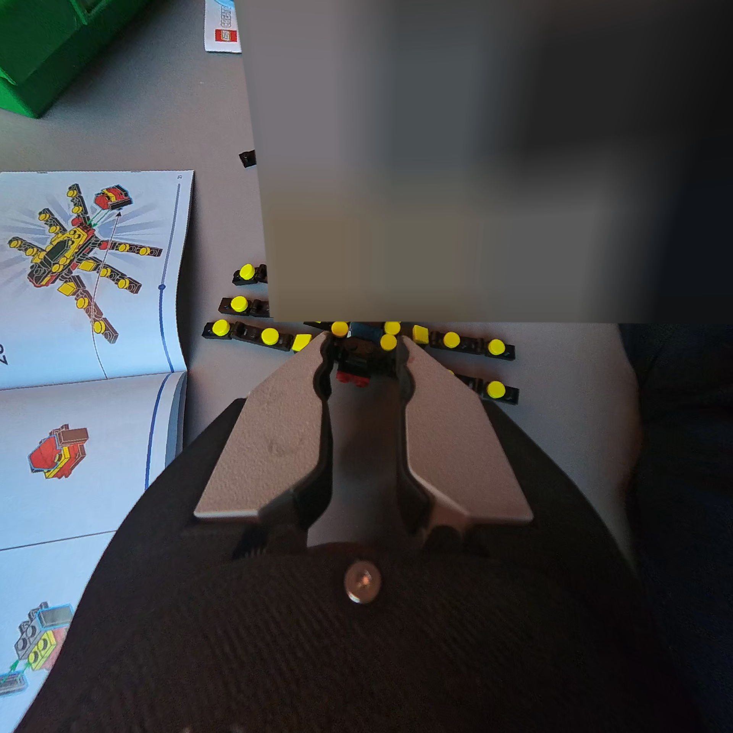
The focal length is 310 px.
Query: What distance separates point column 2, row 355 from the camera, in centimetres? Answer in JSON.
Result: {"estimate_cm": 13.6}
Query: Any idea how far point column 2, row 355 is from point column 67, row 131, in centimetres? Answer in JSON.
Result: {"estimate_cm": 15.0}
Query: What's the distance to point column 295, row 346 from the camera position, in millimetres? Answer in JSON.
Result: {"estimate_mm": 152}
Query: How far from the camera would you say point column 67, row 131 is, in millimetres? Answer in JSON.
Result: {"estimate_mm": 189}
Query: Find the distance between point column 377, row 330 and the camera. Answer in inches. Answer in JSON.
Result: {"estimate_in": 5.9}
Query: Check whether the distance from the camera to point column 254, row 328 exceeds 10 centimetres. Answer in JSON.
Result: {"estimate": true}
